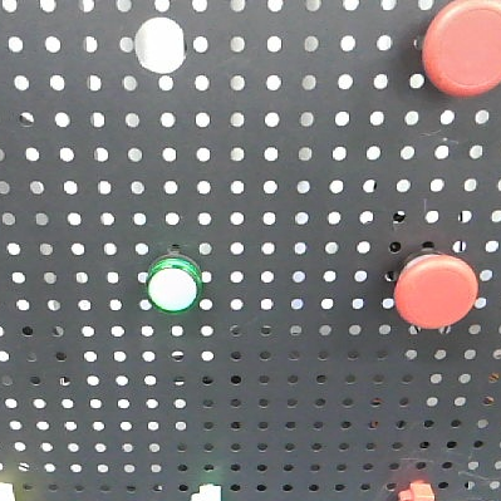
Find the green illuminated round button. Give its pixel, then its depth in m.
(173, 283), 0.302 m
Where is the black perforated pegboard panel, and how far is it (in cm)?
(127, 300), 32.1 cm
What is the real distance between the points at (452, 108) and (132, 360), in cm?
20.3
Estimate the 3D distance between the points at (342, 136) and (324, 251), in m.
0.057
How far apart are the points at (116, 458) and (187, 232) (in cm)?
14.9
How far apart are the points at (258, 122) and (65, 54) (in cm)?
8.9
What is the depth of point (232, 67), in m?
0.271
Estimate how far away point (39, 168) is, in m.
0.290
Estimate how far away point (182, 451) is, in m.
0.365
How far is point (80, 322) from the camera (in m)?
0.325
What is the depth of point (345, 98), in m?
0.277
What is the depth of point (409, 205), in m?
0.298
